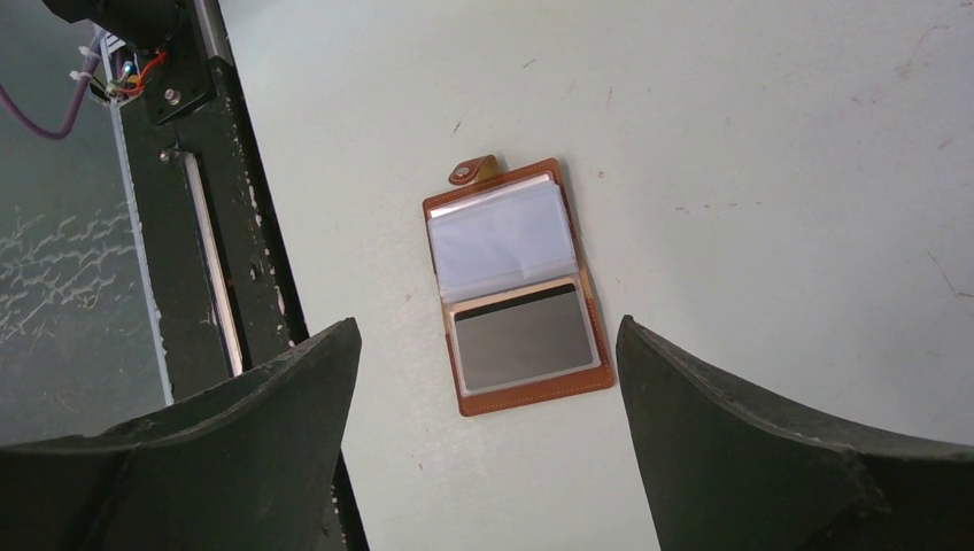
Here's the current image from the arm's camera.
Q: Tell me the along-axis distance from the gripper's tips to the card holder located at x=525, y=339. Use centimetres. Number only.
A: 9.1
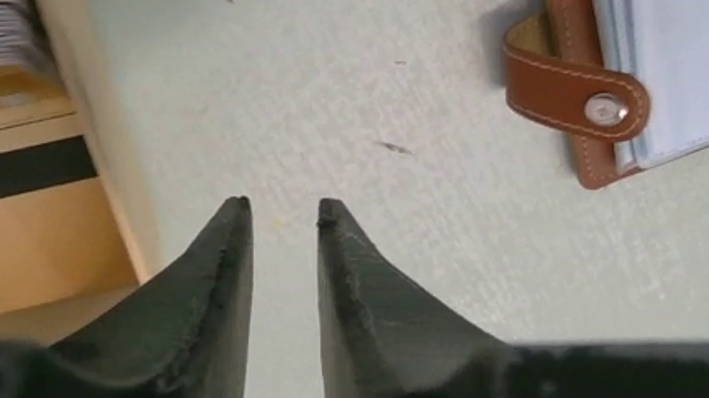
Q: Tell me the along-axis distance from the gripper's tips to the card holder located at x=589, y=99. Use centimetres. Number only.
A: 4.2
